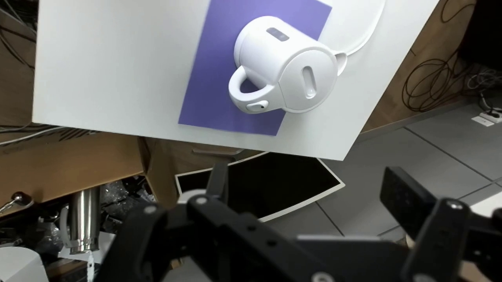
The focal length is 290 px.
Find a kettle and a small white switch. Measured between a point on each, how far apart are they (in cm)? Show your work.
Kettle: pixel (275, 59), depth ≈ 45.3 cm
Small white switch: pixel (258, 106), depth ≈ 47.1 cm
Gap in the image plane ≈ 7.7 cm
Depth gap = 47.1 - 45.3 = 1.8 cm
Total distance = sqrt(gap in the image plane^2 + depth gap^2) = sqrt(7.7^2 + 1.8^2) = 7.9 cm
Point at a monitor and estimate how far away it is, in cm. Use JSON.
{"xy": [275, 180], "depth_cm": 149.5}
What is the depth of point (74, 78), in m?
0.501
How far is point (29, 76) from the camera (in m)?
1.107
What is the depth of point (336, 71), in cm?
48.5
